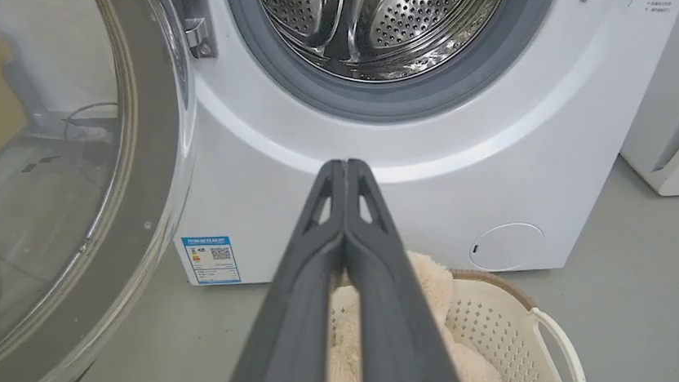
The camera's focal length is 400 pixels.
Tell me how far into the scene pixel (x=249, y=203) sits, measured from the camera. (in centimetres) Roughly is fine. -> About 54 centimetres
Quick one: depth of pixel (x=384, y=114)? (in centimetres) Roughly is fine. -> About 47 centimetres
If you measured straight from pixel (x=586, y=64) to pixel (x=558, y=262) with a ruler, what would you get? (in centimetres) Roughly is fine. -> About 35 centimetres
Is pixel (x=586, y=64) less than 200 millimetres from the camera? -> No
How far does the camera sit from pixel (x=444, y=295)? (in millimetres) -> About 469 millimetres
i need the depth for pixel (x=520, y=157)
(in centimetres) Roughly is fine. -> About 50 centimetres
